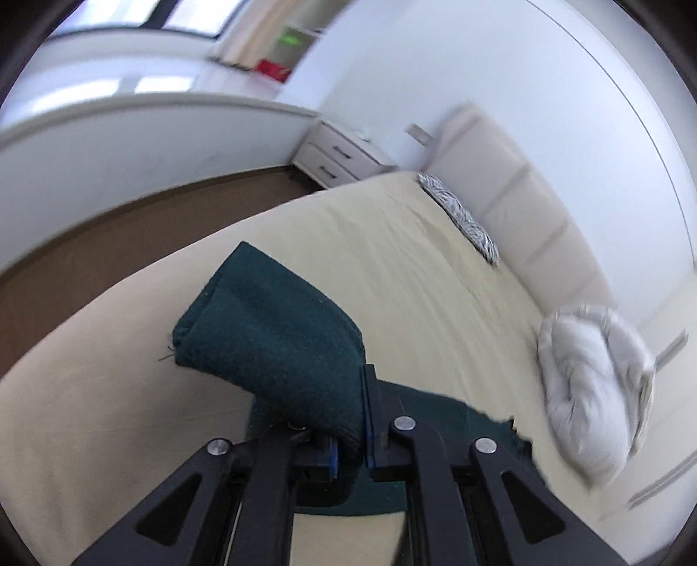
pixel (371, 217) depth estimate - 550 millimeters
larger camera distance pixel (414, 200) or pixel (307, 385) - Pixel (414, 200)
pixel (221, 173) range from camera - 1165 millimeters
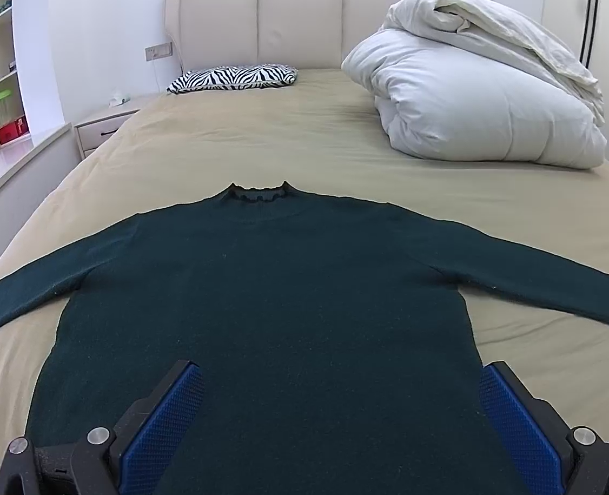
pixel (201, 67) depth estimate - 1761 millimeters
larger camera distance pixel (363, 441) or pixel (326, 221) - Pixel (326, 221)
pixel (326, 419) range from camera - 288 millimeters
